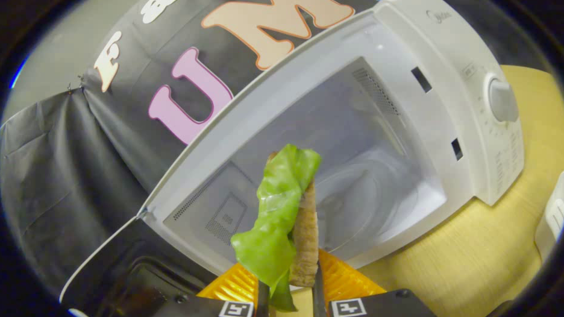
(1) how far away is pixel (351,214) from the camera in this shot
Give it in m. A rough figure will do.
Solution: 0.25
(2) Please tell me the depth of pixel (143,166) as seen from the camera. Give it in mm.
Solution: 659
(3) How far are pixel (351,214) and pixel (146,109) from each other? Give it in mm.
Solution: 738
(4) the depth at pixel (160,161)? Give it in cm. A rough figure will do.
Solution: 63
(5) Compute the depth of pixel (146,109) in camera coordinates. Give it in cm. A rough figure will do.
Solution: 56
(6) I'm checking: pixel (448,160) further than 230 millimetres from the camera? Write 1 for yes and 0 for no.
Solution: 0
